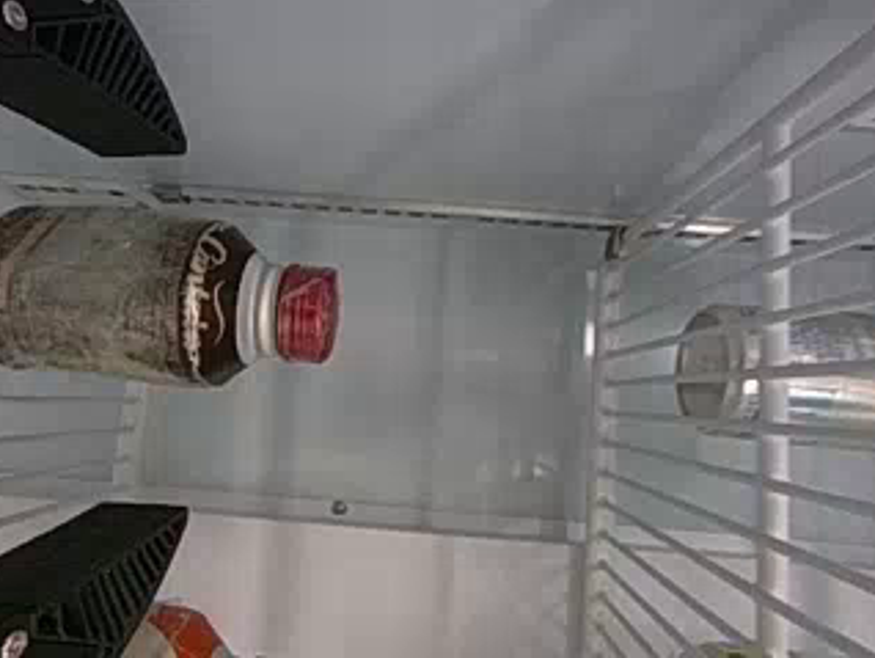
**How far into the scene is the dark-labelled red-capped bottle, counting from the camera (millimetres)?**
204

**Let me know the length of the red cap. Give it in millimetres.**
35

**Ignore everything else; how wide is the red cap (millimetres)?**
22

**Depth of the red cap from the viewer (millimetres)?**
220

**What distance is there between the dark-labelled red-capped bottle at (138, 293) and the red cap at (306, 298) (millimetres)?**
57

